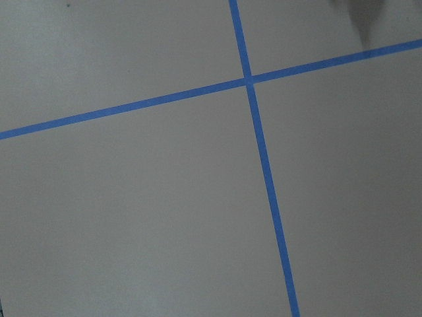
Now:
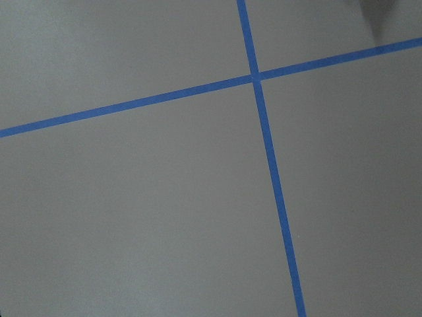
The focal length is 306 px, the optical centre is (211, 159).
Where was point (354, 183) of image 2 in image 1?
[344, 183]
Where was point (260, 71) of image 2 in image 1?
[253, 75]
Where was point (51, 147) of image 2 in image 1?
[52, 148]
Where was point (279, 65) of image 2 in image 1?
[271, 69]
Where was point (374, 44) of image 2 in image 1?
[362, 49]
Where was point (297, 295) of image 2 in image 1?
[289, 291]
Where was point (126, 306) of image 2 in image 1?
[124, 302]
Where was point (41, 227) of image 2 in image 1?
[41, 226]
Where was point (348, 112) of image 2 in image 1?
[338, 114]
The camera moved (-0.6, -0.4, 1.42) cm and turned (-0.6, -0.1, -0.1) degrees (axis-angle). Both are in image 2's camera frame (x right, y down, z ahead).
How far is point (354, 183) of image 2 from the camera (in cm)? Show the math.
In image 1: (344, 183)
Lens distortion: small
Without the rotation = (344, 183) rotated by (0.6, 0.1, 0.1) degrees = (344, 180)
Shift in x = 344 − 354 = -10 px
Pixels from centre = 344 − 211 = 133 px
Depth = (focal length × move right − pixels from centre × move ahead) ÷ shift = (306 × (-0.6) − 133 × 1.42) ÷ (-10) = (-183.6 − 188.86) ÷ (-10) = -372.46 ÷ (-10) = 37.2 cm
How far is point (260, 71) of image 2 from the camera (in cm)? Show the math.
In image 1: (253, 75)
Lens distortion: small
Without the rotation = (253, 75) rotated by (0.6, 0.1, 0.1) degrees = (254, 72)
Shift in x = 254 − 260 = -6 px, too small to triangulate
Depth by eye ≈ 37.7 cm
